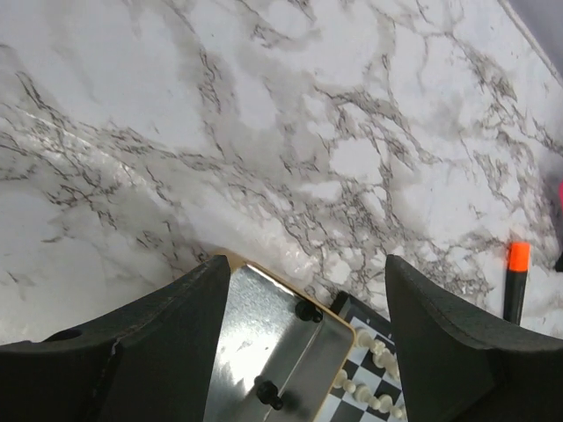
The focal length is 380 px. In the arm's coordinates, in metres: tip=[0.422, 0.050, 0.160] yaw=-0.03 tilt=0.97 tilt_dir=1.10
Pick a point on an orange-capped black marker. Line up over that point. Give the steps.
Orange-capped black marker: pixel (519, 257)
Where the gripper would land: (206, 236)
Gap right in the image ≈ 0.362 m
Gap up in the image ≈ -0.039 m
Image right, in the arm's axes = (cos(yaw), sin(yaw)) = (cos(-0.03), sin(-0.03)) = (1.000, -0.030)
Image up, in the arm's axes = (-sin(yaw), cos(yaw)) = (0.030, 1.000)
Move = gap right × image right + gap up × image up = 0.362 × (1.000, -0.030) + (-0.039) × (0.030, 1.000) = (0.361, -0.050) m
Target = tip + move = (0.422, 0.050) + (0.361, -0.050) = (0.783, 0.000) m
Distance to move = √(0.361² + (-0.050)²) = 0.364 m
Lined up already (within 0.02 m)? 0.364 ≥ 0.02, so no
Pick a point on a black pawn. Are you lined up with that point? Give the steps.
Black pawn: pixel (267, 393)
Where the gripper would land: (206, 236)
Gap right in the image ≈ 0.046 m
Gap up in the image ≈ -0.125 m
Image right, in the arm's axes = (cos(yaw), sin(yaw)) = (cos(-0.03), sin(-0.03)) = (1.000, -0.030)
Image up, in the arm's axes = (-sin(yaw), cos(yaw)) = (0.030, 1.000)
Move = gap right × image right + gap up × image up = 0.046 × (1.000, -0.030) + (-0.125) × (0.030, 1.000) = (0.042, -0.126) m
Target = tip + move = (0.422, 0.050) + (0.042, -0.126) = (0.464, -0.076) m
Distance to move = √(0.042² + (-0.126)²) = 0.133 m
Lined up (within 0.02 m)? 0.133 ≥ 0.02, so no
